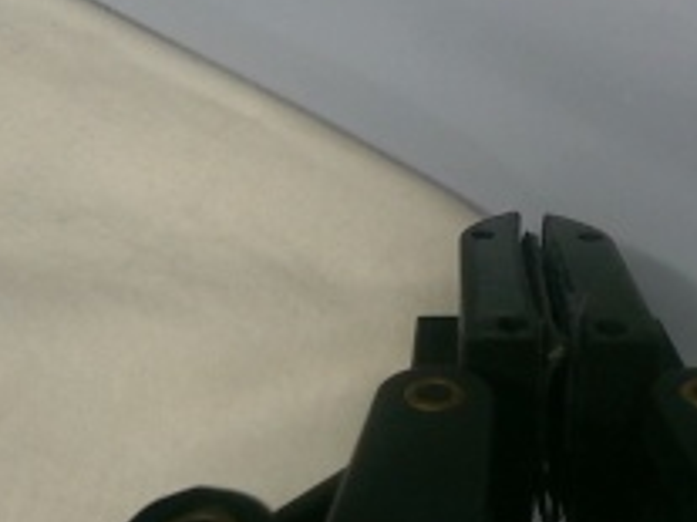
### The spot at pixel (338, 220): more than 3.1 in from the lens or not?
yes

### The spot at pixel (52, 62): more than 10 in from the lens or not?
no

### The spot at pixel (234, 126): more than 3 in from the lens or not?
yes

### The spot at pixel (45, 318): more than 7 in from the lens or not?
no

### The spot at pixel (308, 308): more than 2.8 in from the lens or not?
yes

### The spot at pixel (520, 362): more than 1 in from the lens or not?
yes

